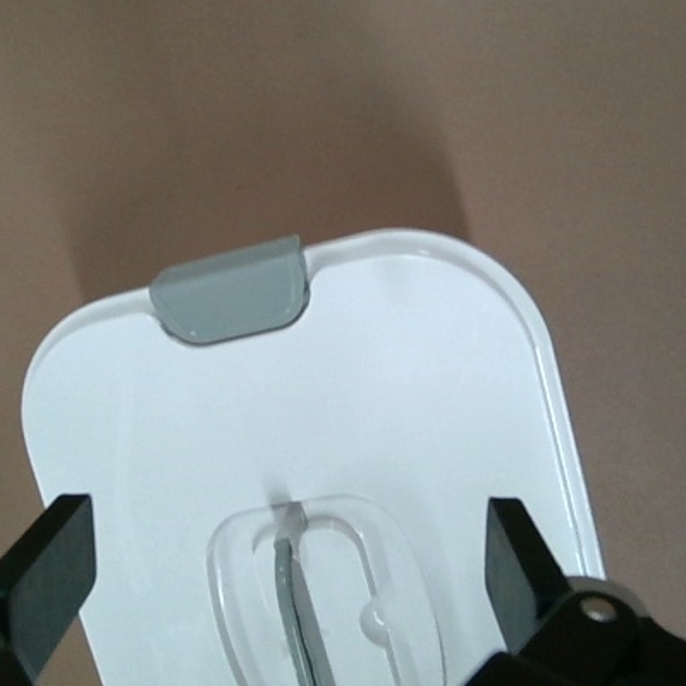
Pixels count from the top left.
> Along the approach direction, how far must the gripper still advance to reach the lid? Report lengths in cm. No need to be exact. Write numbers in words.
eleven centimetres
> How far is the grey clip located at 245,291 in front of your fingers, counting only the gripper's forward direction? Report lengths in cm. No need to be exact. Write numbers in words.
eleven centimetres
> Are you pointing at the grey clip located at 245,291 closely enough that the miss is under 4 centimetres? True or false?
false
